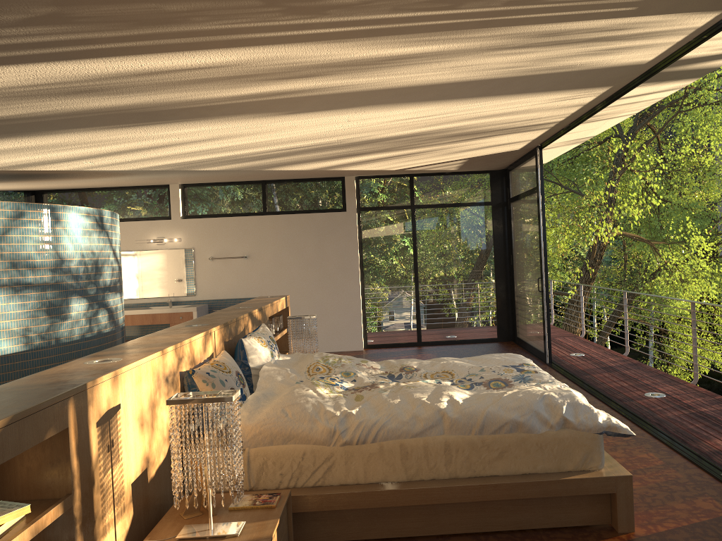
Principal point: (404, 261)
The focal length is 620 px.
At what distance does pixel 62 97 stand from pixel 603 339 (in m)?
17.1

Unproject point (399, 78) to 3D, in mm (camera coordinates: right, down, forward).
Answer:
(-25, -903, 3077)

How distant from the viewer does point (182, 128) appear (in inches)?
125

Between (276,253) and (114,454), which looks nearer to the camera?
(114,454)

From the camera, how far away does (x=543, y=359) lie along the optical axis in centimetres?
729

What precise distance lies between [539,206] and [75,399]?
5.86 metres

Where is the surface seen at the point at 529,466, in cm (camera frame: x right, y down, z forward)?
(60, 98, 297)

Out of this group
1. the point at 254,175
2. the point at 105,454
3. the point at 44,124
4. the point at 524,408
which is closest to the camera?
the point at 105,454

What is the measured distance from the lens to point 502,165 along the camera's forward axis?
335 inches

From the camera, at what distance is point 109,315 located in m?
4.06

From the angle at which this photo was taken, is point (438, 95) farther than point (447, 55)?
Yes

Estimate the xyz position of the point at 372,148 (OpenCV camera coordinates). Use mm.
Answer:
(-253, -896, 4940)

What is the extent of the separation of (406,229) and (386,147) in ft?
13.0

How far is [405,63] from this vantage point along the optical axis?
2840 mm

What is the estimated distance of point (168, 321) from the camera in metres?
8.21

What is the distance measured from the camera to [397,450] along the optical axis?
295cm

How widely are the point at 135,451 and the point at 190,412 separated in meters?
0.36

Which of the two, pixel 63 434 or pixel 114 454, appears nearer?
pixel 63 434

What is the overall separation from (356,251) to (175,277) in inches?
101

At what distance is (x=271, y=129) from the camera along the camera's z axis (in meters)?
3.59

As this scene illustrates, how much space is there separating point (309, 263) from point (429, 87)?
571 cm

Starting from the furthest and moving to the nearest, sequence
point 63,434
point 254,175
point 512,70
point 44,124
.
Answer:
point 254,175
point 512,70
point 44,124
point 63,434

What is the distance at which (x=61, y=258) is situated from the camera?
3.62 meters
